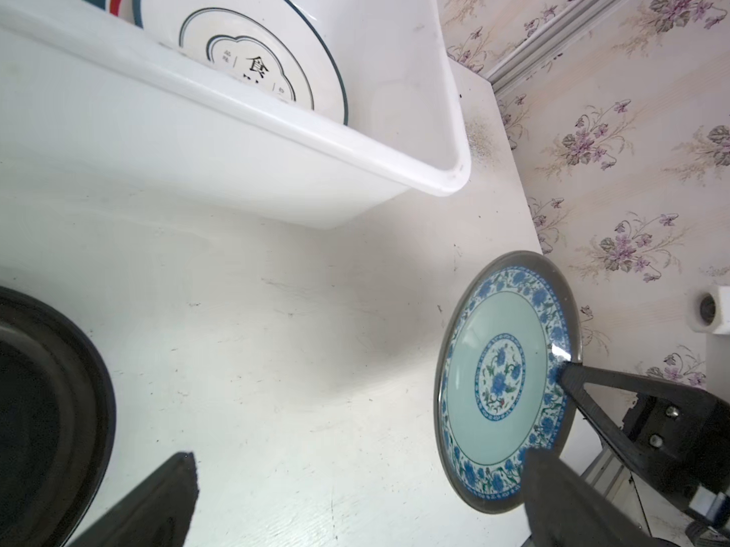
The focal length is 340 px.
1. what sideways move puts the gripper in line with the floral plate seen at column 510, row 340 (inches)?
Around 4.0 inches right.
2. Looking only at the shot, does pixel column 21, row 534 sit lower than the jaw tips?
Yes.
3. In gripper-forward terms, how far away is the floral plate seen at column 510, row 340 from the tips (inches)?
The floral plate seen at column 510, row 340 is 4.9 inches ahead.
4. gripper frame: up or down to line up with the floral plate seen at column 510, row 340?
Move the gripper down.
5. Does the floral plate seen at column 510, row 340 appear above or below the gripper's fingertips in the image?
In the image, the floral plate seen at column 510, row 340 is above the gripper's fingertips.
